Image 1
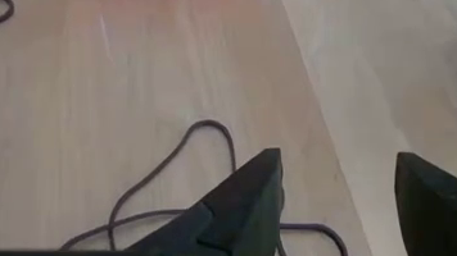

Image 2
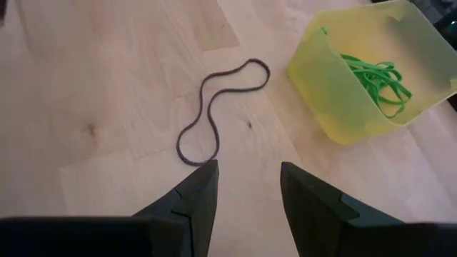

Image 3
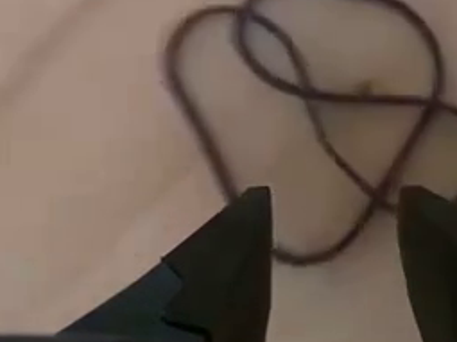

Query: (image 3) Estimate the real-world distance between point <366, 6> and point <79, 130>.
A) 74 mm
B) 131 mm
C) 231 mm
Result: A
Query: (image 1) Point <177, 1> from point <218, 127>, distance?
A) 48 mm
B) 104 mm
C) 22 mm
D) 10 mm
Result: B
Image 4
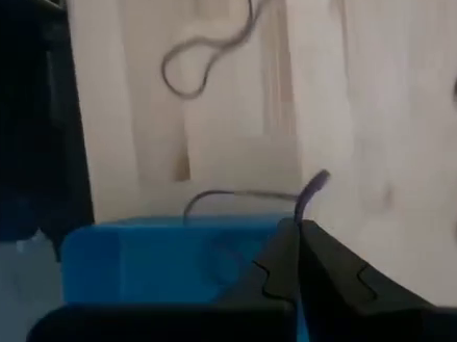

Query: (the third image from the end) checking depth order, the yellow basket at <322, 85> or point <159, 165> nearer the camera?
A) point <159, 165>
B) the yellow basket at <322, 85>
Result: A
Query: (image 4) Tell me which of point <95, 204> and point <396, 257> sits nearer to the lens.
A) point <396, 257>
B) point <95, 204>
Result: A
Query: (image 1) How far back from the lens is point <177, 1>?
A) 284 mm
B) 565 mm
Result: A
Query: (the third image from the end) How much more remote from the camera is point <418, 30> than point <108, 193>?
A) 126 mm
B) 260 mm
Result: A
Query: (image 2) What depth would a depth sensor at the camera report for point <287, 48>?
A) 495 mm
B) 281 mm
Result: B
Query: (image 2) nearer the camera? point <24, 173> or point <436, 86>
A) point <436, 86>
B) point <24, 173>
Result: B
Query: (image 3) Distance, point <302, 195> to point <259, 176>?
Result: 11 mm
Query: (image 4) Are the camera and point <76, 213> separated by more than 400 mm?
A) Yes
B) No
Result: B
